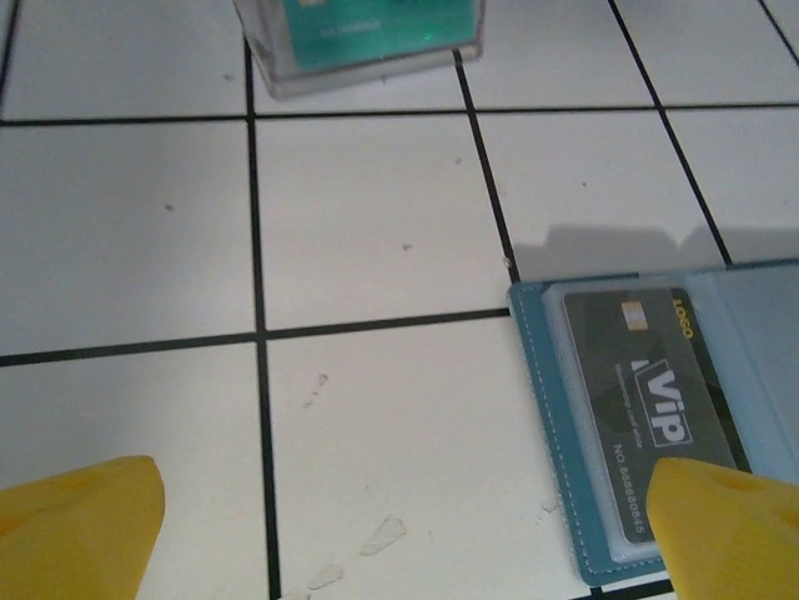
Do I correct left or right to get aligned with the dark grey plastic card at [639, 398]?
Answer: Pretty sure it's right.
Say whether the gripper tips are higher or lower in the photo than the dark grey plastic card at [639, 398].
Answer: The gripper tips are lower in the photo.
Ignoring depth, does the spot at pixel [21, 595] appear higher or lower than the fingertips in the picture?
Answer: In the picture, the spot at pixel [21, 595] appears lower than the fingertips.
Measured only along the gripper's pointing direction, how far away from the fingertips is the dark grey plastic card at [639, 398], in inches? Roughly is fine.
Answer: 3 inches in the pointing direction.
